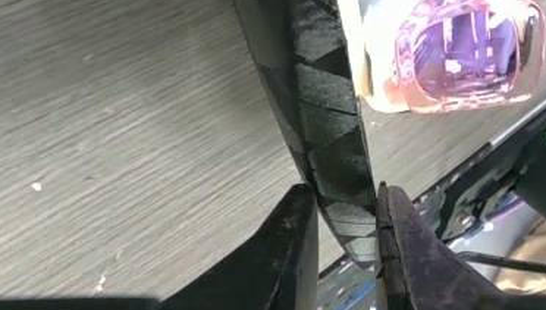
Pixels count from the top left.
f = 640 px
<question>Which is nearer to the camera, would you say: the spot at (126, 146) or the spot at (433, 281)?</question>
<answer>spot at (433, 281)</answer>
<question>What distance separates the spot at (407, 244) from the camera? I need it in cm. Digits only.</question>
<answer>10.0</answer>
<question>What distance separates the spot at (150, 3) from the camera? I need it in cm. Digits only.</question>
<answer>14.5</answer>
<question>Could you estimate how far the spot at (188, 93) is from the camera? I need it in cm. Digits only.</question>
<answer>17.4</answer>
<question>How far does the camera sit from the spot at (72, 188)? I need it in cm. Digits only.</question>
<answer>17.0</answer>
<question>please estimate depth for the spot at (62, 249)
I need it in cm. Digits only.</question>
<answer>18.4</answer>
<question>What is the distance between the spot at (433, 281) and the spot at (407, 244), measured point to point? I need it in cm. Digits only.</question>
<answer>1.6</answer>
<question>What is the Euclidean distance between the spot at (150, 3) and the spot at (62, 249)? I need it in cm. Digits only.</question>
<answer>7.7</answer>
